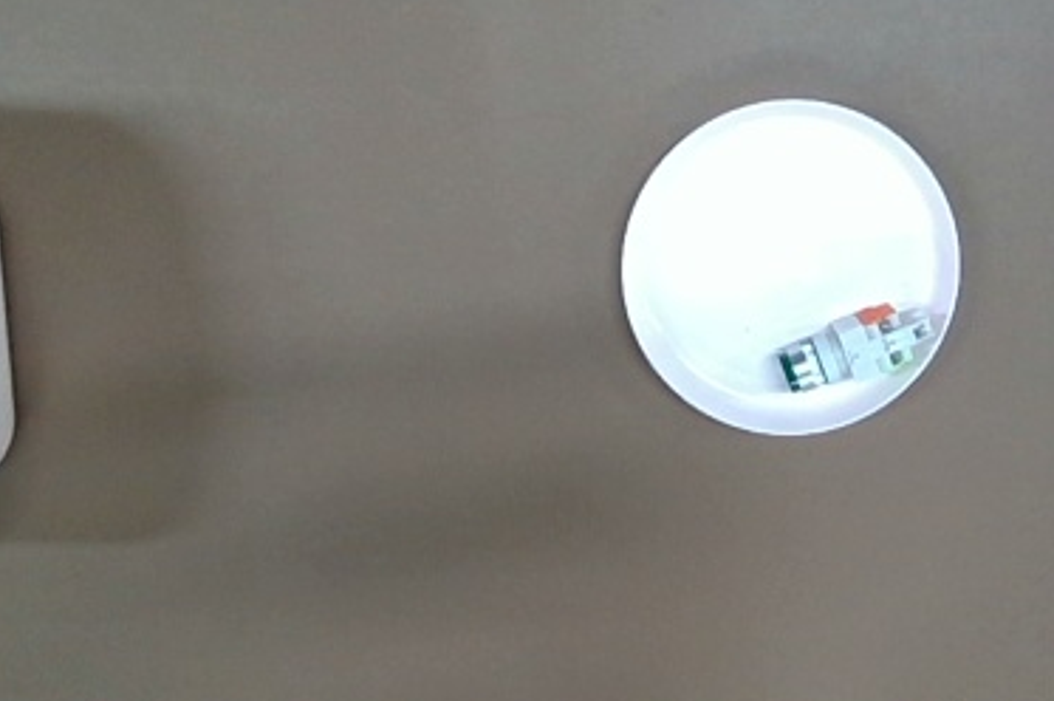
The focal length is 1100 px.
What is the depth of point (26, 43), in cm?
61.3
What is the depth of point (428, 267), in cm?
62.7
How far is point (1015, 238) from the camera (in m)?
0.611
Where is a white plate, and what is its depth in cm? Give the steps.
Position in the image: (792, 216)
Opposite edges: (623, 267), (959, 267)
Size in the image = 959 - 623 = 336 px
True size: about 18.6 cm
Depth = focal length * true size / size in the image = 1100 * 18.6 / 336 = 60.9 cm
